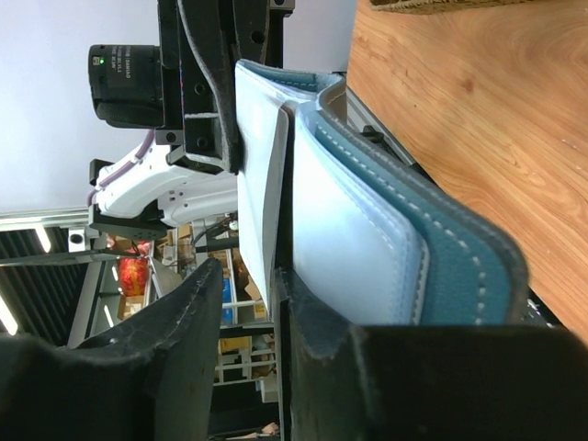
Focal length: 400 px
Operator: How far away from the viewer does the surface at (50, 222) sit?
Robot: 847 millimetres or so.
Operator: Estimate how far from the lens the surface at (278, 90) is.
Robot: I'd say 124 millimetres.
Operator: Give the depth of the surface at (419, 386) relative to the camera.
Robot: Maybe 32 millimetres.
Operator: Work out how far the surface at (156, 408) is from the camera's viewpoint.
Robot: Estimated at 60 millimetres.
